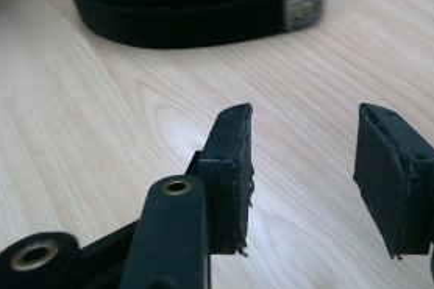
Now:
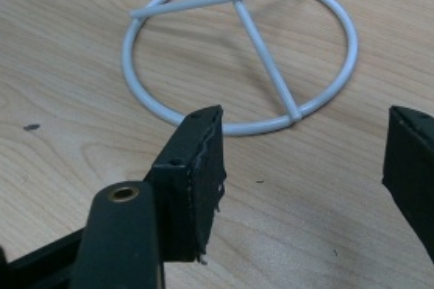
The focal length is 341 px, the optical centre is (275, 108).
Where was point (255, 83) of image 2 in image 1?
out of view
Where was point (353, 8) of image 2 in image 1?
out of view
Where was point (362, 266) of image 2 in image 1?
out of view
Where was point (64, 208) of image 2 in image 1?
out of view
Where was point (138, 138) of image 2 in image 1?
out of view
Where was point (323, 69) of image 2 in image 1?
out of view
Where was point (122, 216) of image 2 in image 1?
on the gripper
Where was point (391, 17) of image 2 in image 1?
out of view
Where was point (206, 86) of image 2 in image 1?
out of view
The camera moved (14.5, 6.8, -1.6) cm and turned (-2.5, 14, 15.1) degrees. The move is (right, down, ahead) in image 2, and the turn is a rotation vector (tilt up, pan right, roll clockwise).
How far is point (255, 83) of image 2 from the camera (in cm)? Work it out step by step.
Match in image 1: out of view, so can't triangulate
Depth by eye ~ 18.3 cm
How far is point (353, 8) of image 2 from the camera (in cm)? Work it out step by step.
Match in image 1: out of view, so can't triangulate
Depth by eye ~ 22.4 cm
